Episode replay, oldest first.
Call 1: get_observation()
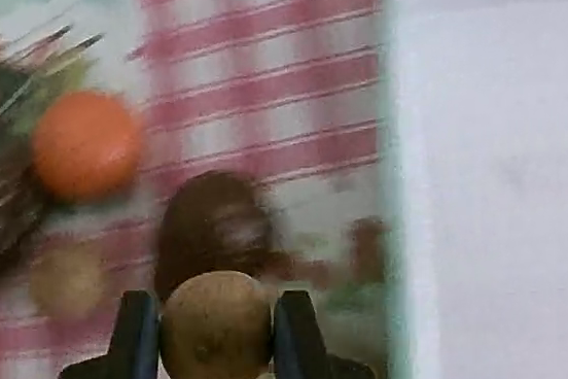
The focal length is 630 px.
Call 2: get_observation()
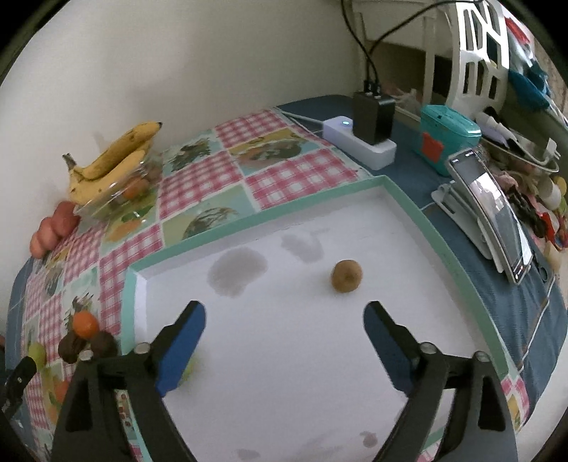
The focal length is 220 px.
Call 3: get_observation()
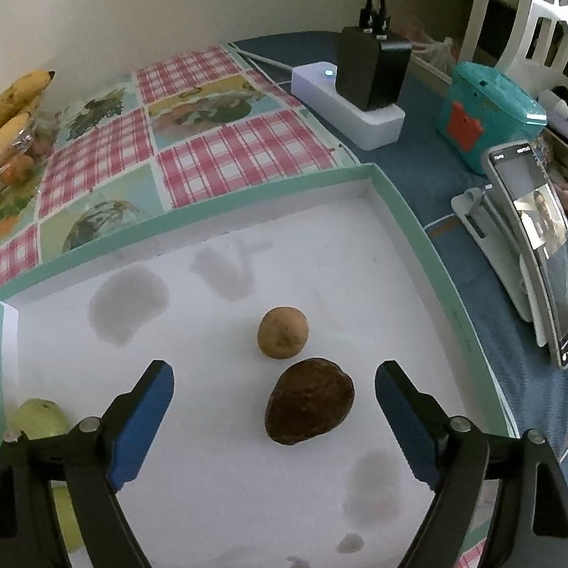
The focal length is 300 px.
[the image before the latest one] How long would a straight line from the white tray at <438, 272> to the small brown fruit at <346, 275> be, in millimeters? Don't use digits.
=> ninety-four millimetres
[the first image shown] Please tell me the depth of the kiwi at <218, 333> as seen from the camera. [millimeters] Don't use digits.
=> one hundred thirteen millimetres
